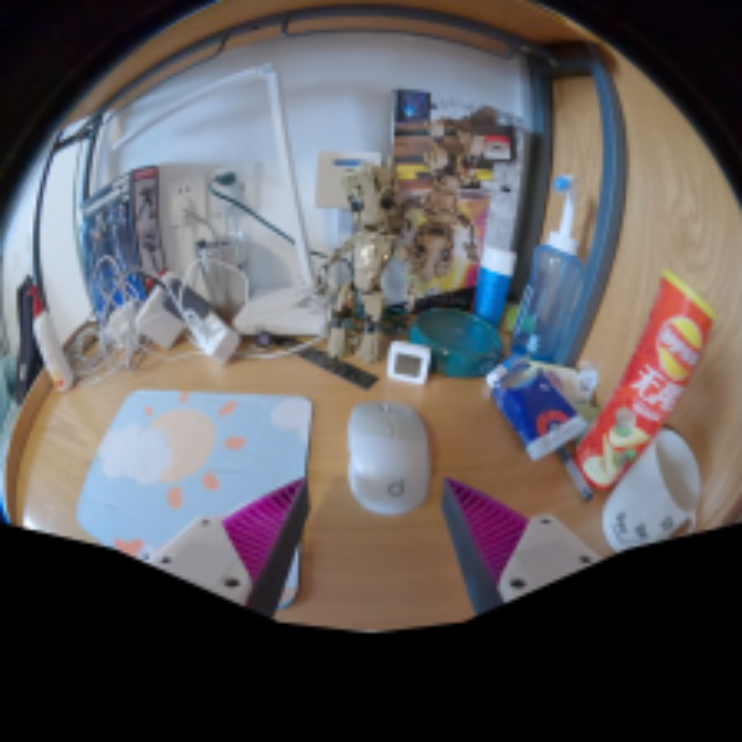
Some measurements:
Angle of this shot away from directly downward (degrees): 52
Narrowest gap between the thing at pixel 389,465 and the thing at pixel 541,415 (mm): 99
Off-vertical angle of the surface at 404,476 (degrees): 58
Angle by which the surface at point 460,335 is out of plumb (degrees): 83
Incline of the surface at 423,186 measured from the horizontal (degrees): 89
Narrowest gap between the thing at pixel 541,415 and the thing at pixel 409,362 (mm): 74
